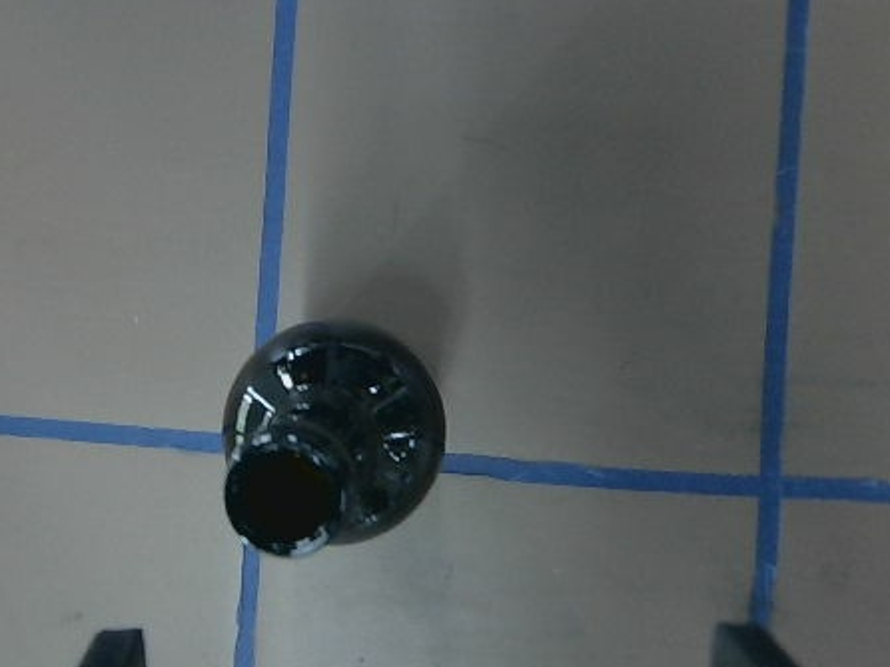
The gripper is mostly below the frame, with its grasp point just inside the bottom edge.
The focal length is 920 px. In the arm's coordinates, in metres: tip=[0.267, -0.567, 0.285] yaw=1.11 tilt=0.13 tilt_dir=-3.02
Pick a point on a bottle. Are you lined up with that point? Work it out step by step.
Bottle: pixel (298, 488)
Where the gripper would land: (420, 504)
Offset right in the image ≈ -0.026 m
Offset up in the image ≈ 0.021 m
Image right, in the arm's axes = (cos(yaw), sin(yaw)) = (cos(1.11), sin(1.11)) = (0.445, 0.896)
Image up, in the arm's axes = (-sin(yaw), cos(yaw)) = (-0.896, 0.445)
Move = offset right · image right + offset up · image up = -0.026 · (0.445, 0.896) + 0.021 · (-0.896, 0.445) = (-0.030, -0.014) m
Target = tip + move = (0.267, -0.567) + (-0.030, -0.014) = (0.237, -0.581) m
Distance to move = √((-0.030)² + (-0.014)²) = 0.033 m
Lined up (within 0.02 m)? 0.033 ≥ 0.02, so no
